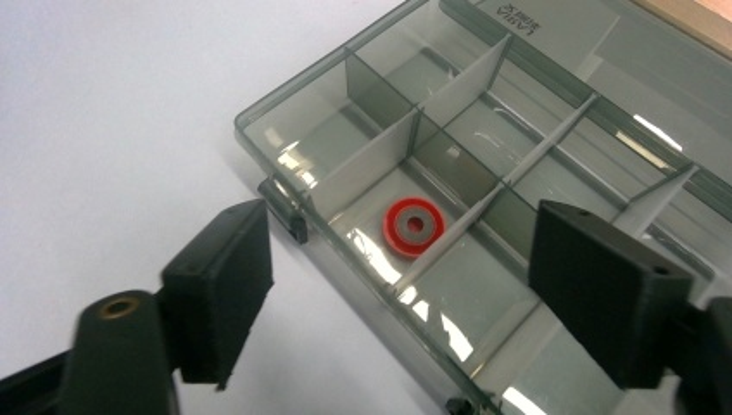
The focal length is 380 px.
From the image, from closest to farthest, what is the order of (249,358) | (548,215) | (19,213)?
1. (548,215)
2. (249,358)
3. (19,213)

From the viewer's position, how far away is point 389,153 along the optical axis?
0.578 ft

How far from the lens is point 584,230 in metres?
0.079

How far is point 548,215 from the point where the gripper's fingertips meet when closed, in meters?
0.042

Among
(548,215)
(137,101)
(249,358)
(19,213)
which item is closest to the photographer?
(548,215)

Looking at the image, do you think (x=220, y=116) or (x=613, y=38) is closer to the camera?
(x=220, y=116)

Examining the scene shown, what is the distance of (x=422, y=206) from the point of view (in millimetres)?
180

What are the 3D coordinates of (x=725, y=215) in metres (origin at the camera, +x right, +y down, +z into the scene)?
(0.153, 0.003, 0.158)

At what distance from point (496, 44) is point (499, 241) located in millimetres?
93

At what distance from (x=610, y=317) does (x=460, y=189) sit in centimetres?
11.3

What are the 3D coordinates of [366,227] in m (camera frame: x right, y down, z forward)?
(0.001, 0.010, 0.184)

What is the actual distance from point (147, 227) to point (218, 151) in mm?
52

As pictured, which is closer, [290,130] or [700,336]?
[700,336]

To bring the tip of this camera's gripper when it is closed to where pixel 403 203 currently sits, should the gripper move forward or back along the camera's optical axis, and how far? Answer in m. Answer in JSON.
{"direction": "forward", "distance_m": 0.068}

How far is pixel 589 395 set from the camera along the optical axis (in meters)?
0.157

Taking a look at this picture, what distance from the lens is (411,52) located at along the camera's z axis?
0.225 m

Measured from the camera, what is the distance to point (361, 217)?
0.610 feet

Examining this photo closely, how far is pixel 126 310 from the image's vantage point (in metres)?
0.063

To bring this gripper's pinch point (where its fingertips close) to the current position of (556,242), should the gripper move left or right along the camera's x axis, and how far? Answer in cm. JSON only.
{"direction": "right", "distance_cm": 3.6}

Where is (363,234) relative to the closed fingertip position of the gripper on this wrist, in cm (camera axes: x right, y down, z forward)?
(-1.0, 0.7, 7.0)

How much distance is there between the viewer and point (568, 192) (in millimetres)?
192

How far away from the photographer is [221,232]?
7.9cm

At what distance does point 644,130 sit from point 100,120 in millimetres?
272

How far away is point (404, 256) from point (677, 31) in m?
0.228

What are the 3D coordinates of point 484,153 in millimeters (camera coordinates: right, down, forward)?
(64, -29, 201)

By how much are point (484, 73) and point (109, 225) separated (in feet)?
0.664

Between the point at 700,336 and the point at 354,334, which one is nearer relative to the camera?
the point at 700,336
